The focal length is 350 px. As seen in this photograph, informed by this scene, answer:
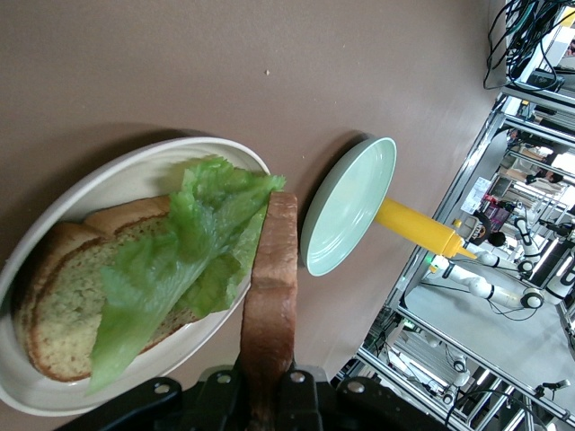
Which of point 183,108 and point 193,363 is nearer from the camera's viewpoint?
point 183,108

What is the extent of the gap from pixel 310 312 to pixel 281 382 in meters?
0.527

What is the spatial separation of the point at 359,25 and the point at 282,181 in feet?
0.526

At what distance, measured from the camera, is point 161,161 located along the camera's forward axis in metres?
0.196

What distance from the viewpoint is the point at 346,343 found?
45.78 inches

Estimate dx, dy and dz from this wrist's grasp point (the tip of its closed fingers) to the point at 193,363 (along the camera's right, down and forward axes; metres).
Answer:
(-0.093, 0.091, 0.206)

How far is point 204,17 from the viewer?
186 millimetres

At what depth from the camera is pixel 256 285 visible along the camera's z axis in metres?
0.133

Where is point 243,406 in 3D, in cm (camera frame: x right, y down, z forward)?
(-1.7, 6.5, 12.0)

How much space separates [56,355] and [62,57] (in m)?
0.150

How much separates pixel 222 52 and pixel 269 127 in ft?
0.257

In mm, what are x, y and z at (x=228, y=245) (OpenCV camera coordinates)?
(-41, 17, 228)

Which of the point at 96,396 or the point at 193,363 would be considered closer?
the point at 96,396

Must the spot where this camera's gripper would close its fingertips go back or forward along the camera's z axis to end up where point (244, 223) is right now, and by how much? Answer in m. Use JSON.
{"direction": "forward", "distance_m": 0.068}

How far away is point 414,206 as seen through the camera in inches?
36.15

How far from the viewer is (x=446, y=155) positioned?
93.7 centimetres

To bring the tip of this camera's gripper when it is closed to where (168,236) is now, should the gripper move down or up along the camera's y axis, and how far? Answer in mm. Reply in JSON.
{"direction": "up", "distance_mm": 53}

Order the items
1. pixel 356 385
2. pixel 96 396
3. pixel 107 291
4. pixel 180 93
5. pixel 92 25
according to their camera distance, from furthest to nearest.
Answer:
pixel 96 396
pixel 180 93
pixel 107 291
pixel 92 25
pixel 356 385

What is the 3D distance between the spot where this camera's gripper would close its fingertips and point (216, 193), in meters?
0.101

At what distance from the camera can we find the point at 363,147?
39.0 cm

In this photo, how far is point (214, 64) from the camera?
0.206 meters

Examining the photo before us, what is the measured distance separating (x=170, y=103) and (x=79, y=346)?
146mm

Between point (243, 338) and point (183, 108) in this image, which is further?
point (183, 108)

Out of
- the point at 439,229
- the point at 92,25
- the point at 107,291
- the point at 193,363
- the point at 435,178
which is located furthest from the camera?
the point at 435,178

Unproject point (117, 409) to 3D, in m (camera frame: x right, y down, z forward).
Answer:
(-0.050, 0.055, 0.099)

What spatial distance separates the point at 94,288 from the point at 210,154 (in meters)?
0.103

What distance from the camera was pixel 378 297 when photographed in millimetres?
1250
